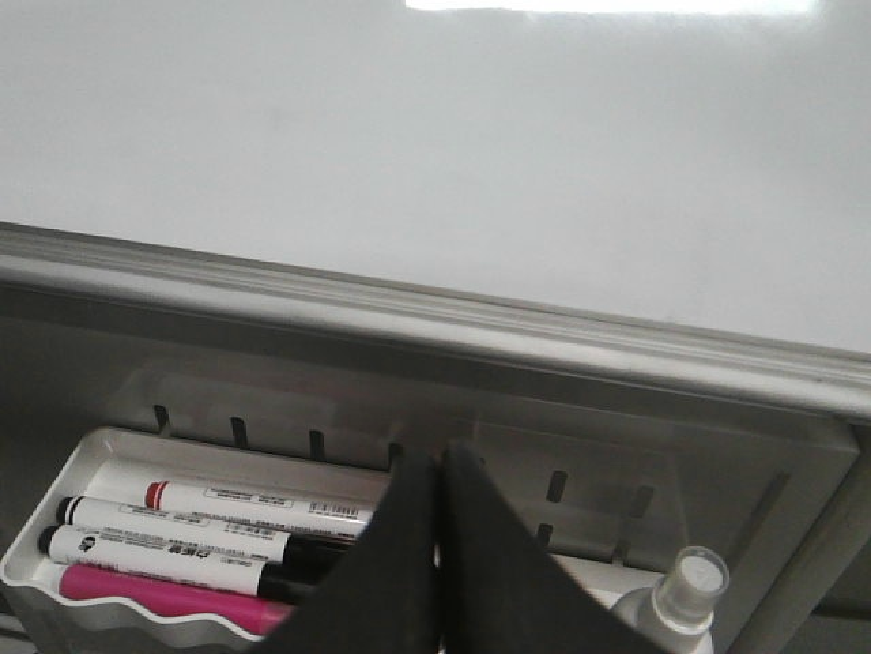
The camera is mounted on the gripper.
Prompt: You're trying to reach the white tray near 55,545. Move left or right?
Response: left

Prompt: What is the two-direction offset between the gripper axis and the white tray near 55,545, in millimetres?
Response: 173 to the left and 134 down

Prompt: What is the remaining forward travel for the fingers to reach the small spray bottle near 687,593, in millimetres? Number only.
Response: 103

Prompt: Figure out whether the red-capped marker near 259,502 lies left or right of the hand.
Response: left

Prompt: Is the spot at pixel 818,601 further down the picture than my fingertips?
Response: yes

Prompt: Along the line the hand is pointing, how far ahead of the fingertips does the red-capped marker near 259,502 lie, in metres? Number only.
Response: 0.181

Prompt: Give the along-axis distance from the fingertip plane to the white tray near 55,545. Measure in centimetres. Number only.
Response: 15.1

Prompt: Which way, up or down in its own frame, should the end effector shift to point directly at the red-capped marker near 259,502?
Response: down

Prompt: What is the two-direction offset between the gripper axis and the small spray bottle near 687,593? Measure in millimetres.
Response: 95 to the right and 119 down

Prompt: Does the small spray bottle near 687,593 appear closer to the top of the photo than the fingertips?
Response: no

